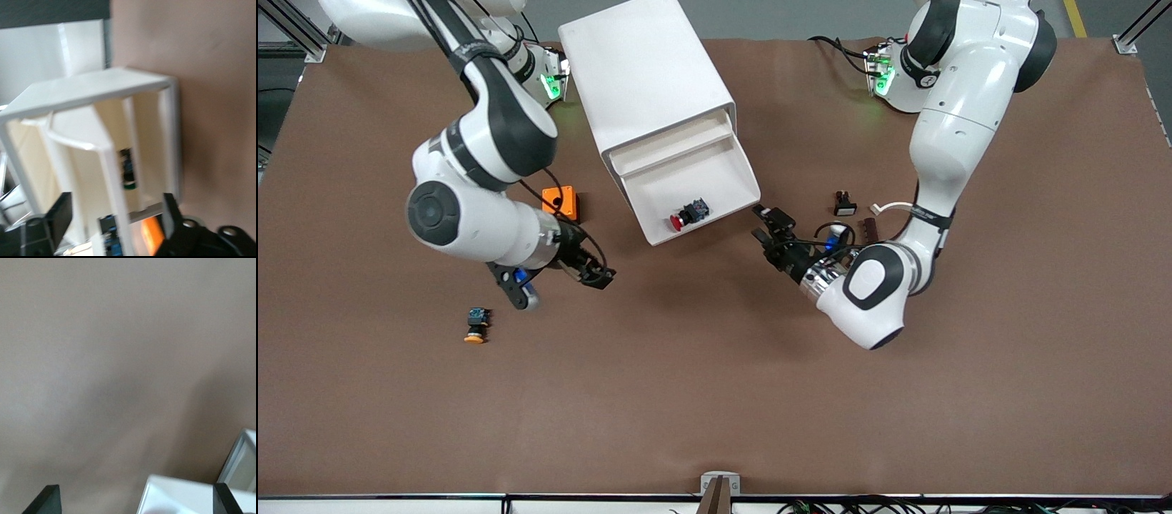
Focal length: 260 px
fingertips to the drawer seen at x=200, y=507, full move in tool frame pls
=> 6 cm right, then 7 cm down, then 10 cm forward.
